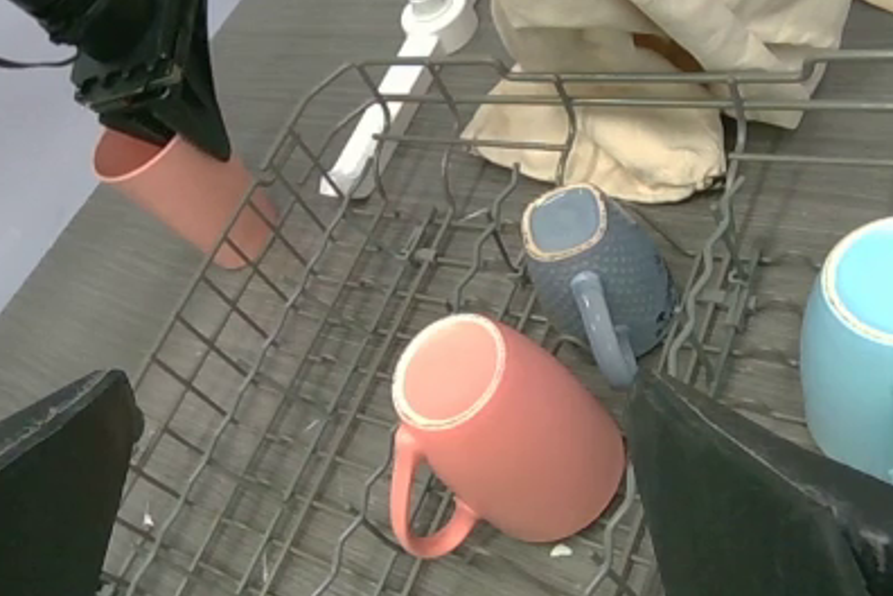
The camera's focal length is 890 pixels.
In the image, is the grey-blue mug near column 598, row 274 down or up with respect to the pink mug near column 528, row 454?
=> up
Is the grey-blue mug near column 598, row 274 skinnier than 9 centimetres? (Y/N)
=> Y
